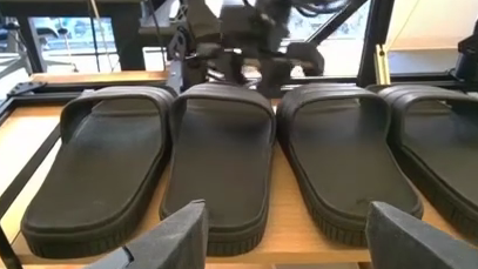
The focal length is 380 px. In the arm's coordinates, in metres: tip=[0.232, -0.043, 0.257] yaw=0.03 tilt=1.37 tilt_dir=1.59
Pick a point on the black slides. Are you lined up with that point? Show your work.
Black slides: pixel (302, 162)
Where the gripper would land if it went straight down: below the image
Error right in the image ~ 0.038 m
Error up in the image ~ 0.176 m
Image right, in the arm's axes = (cos(yaw), sin(yaw)) = (cos(0.03), sin(0.03)) = (1.000, 0.030)
Image up, in the arm's axes = (-sin(yaw), cos(yaw)) = (-0.030, 1.000)
Move = error right * image right + error up * image up = 0.038 * (1.000, 0.030) + 0.176 * (-0.030, 1.000) = (0.033, 0.177) m
Goal = tip + move = (0.232, -0.043) + (0.033, 0.177) = (0.265, 0.134) m
Distance to move = sqrt(0.033**2 + 0.177**2) = 0.180 m
Lined up (within 0.02 m)? 0.180 >= 0.02, so no
